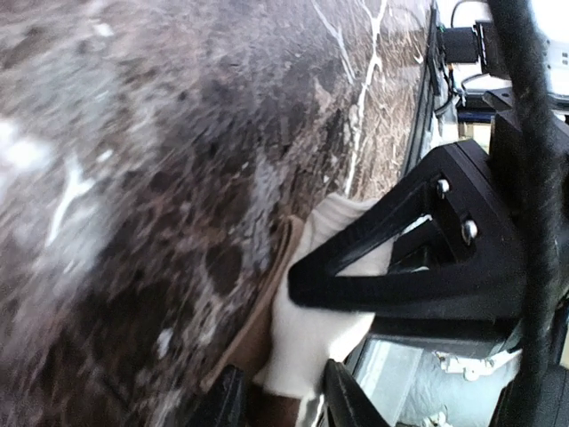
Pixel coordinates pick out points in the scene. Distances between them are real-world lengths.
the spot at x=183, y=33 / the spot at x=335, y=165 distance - 4 inches
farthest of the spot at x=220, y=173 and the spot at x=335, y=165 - The spot at x=335, y=165
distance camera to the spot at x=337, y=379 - 3 inches
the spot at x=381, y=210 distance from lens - 4 inches
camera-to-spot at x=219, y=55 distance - 3 inches
